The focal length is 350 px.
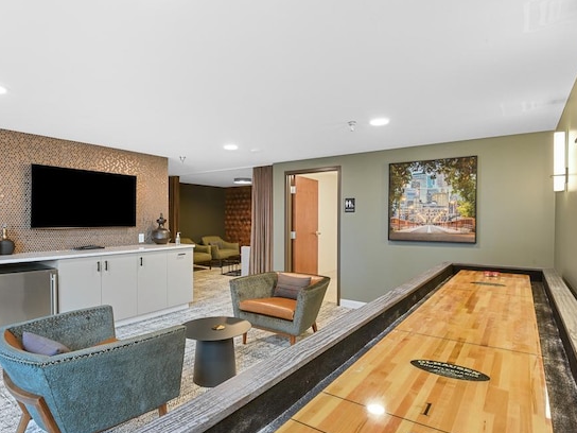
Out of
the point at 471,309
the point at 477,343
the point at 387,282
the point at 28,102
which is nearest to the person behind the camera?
the point at 477,343

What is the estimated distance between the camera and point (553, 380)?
112cm

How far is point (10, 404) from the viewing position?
7.82 ft

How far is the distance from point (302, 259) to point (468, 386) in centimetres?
540

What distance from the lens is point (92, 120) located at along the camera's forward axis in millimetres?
3319

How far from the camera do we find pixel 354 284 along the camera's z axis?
508 centimetres

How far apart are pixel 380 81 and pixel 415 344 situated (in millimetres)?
1777

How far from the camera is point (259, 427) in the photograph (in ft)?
2.78

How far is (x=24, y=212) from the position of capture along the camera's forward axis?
385cm

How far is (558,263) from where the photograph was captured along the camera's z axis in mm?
3391

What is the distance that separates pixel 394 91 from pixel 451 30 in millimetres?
849

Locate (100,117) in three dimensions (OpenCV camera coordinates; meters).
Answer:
(-1.76, -0.93, 3.21)

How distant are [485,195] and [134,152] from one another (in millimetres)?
4609

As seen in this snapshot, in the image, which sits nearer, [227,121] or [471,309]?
[471,309]

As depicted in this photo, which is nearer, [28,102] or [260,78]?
[260,78]

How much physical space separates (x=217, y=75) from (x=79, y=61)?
0.83 meters

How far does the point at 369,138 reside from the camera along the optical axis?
13.5 feet

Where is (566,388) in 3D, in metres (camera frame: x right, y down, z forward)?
(0.84, 0.52, 1.06)

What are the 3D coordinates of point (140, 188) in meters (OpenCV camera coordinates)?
(-2.15, -0.41, 5.01)

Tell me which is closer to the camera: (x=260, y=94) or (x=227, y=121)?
(x=260, y=94)

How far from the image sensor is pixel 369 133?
386cm

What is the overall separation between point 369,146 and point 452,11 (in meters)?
3.01

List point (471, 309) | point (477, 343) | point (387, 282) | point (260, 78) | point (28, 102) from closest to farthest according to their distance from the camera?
point (477, 343)
point (471, 309)
point (260, 78)
point (28, 102)
point (387, 282)
